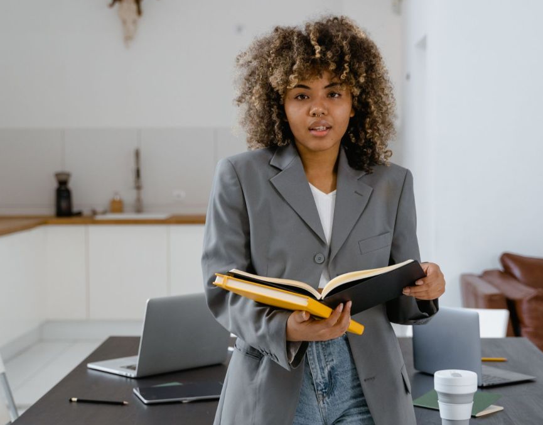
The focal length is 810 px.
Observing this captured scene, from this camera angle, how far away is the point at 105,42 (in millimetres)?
6241

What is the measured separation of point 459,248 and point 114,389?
3065mm

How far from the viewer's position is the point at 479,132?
4.65 m

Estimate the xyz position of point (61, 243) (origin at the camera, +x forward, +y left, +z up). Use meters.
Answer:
(5.72, 1.49, -0.22)

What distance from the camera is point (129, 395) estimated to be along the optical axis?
202 centimetres

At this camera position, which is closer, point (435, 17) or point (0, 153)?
point (435, 17)

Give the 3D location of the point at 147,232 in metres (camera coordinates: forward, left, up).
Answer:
(5.69, 0.87, -0.14)

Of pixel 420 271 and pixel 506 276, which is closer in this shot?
pixel 420 271

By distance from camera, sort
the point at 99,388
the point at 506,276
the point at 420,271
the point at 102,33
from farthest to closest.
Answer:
the point at 102,33 → the point at 506,276 → the point at 99,388 → the point at 420,271

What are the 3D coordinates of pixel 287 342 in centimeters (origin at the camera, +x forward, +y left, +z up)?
(136, -3, -22)

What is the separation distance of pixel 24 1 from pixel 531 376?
5.21 meters

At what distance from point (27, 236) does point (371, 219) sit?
13.9 ft

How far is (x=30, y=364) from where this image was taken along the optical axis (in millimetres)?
5086

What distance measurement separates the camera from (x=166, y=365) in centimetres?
222

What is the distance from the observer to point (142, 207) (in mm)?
6227

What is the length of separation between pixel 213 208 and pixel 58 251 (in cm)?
447

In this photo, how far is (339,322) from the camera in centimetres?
133

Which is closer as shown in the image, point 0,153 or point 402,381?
point 402,381

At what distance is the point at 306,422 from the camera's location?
1442 millimetres

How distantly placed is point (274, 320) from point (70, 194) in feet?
16.1

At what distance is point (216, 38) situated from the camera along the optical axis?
626 centimetres

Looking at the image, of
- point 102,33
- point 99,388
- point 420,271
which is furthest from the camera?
point 102,33

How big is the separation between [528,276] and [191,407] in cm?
286
